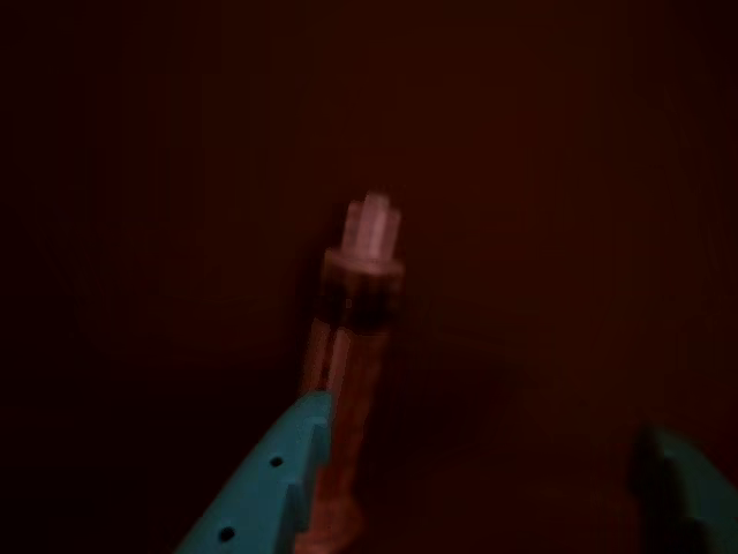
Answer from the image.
Any idea how far the syringe near (351, 368) is from the spot at (596, 155)? Answer: approximately 0.101 m
Any idea how far the spot at (362, 162) is from the spot at (193, 249)? Answer: approximately 0.065 m
Estimate, in the real 3D scene, the distance from the spot at (174, 203) to the spot at (552, 359). Answer: approximately 0.143 m
How far is the syringe near (351, 368) from where the picture was taken? Answer: approximately 0.137 m
What is the depth value of the spot at (596, 155)? Answer: approximately 0.122 m
How far is the spot at (552, 359) from where the picture was taken? Answer: approximately 0.145 m
Find the distance between the spot at (362, 162) and the camera. Answer: approximately 0.128 m
